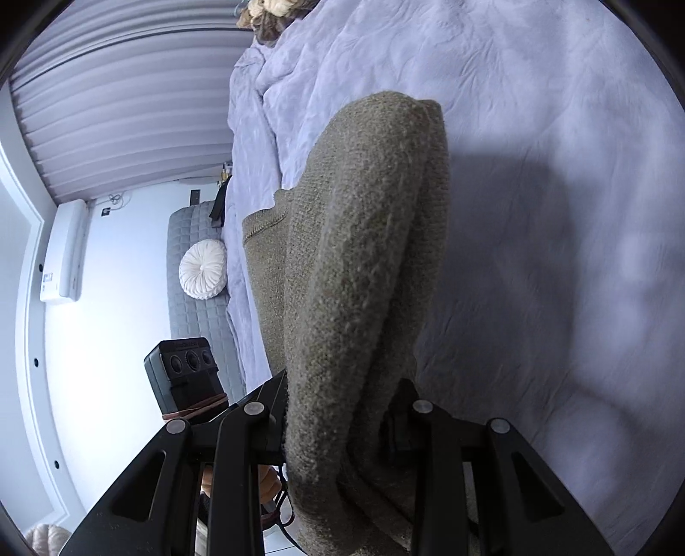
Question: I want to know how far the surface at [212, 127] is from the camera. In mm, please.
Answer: 1458 millimeters.

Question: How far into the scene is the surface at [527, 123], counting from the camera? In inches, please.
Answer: Maybe 3.0 inches.

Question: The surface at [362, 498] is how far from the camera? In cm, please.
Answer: Maybe 7.4 centimeters.

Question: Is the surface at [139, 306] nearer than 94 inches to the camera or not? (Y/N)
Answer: Y

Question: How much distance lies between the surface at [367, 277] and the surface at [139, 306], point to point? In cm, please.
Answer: I get 201.3 centimeters.

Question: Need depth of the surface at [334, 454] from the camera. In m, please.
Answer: I'd estimate 0.066 meters.

